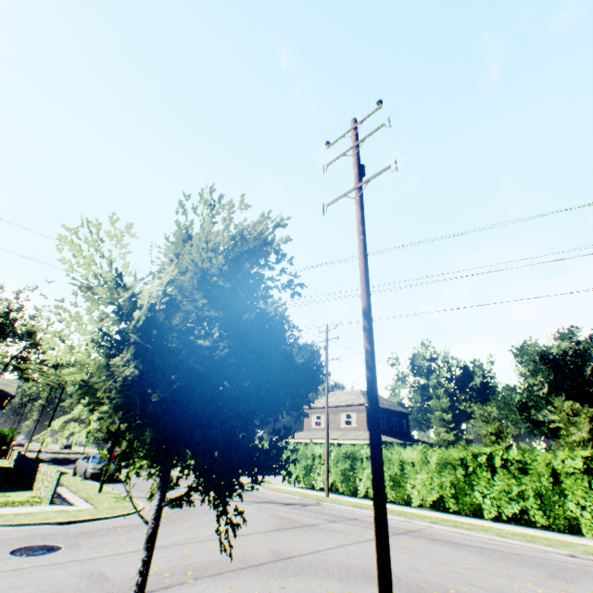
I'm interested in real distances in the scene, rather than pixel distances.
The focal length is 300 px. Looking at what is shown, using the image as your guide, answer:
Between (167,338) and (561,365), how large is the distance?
215ft

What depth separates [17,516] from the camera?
10.7 metres

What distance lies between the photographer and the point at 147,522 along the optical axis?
4.14 metres

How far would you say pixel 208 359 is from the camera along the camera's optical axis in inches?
187

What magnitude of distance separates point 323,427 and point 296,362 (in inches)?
836

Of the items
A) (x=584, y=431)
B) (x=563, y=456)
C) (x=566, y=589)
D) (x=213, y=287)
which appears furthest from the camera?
(x=584, y=431)

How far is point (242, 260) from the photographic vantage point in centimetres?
491

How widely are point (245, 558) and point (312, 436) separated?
2983 cm

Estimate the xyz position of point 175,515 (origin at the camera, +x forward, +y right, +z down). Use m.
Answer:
(12.38, -5.05, 9.15)

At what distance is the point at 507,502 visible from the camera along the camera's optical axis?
46.0 feet

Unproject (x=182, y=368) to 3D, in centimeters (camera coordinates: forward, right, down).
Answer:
(379, -145, 92)

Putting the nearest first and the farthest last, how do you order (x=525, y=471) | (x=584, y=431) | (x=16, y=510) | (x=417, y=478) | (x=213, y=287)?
(x=213, y=287), (x=16, y=510), (x=525, y=471), (x=417, y=478), (x=584, y=431)

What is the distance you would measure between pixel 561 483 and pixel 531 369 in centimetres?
4620

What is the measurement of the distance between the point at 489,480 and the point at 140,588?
17175 millimetres

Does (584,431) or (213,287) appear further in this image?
(584,431)

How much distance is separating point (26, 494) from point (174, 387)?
18373 mm

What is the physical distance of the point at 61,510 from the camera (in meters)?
11.8

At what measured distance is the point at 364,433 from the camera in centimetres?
3303

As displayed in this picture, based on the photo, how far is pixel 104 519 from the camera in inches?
444

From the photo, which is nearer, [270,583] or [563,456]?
[270,583]

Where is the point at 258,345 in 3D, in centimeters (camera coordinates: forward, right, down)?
(554, -70, 91)

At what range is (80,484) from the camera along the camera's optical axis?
62.1ft
